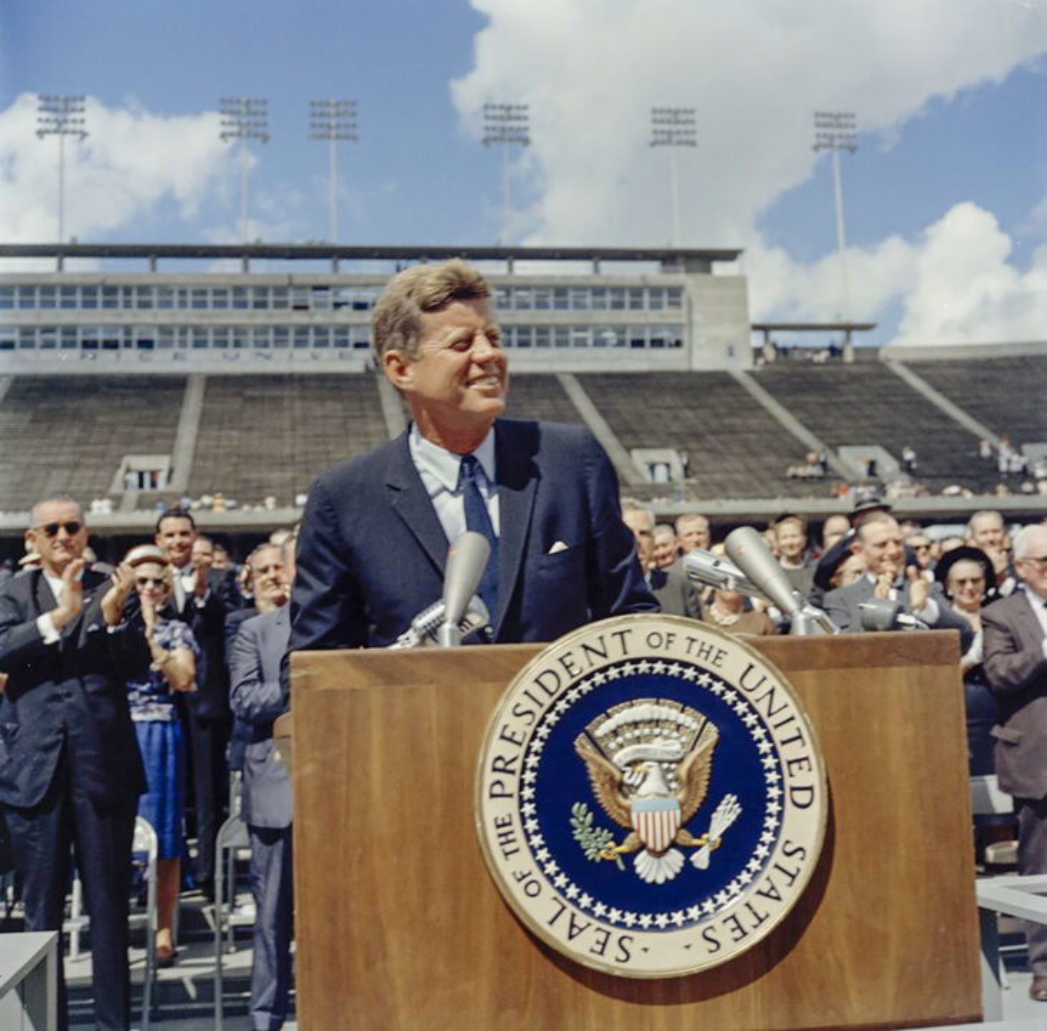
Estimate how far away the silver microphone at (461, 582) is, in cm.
168.2
